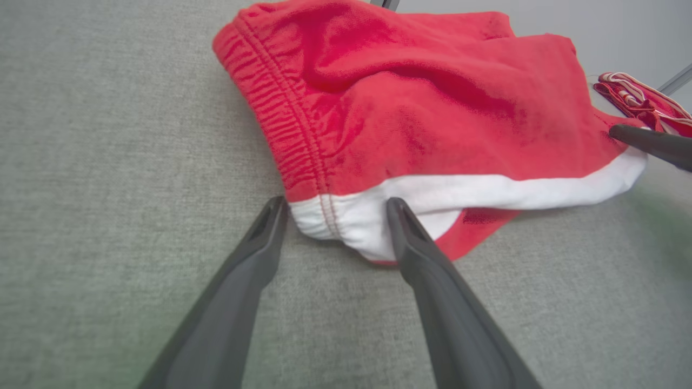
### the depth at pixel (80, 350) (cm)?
7.2

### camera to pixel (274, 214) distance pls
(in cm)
9.1

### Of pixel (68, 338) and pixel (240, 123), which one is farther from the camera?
pixel (240, 123)

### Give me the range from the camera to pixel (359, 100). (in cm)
10.5

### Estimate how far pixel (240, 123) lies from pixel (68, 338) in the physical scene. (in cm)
10.1

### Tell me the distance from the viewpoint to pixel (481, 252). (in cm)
13.4

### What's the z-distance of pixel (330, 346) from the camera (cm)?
9.4

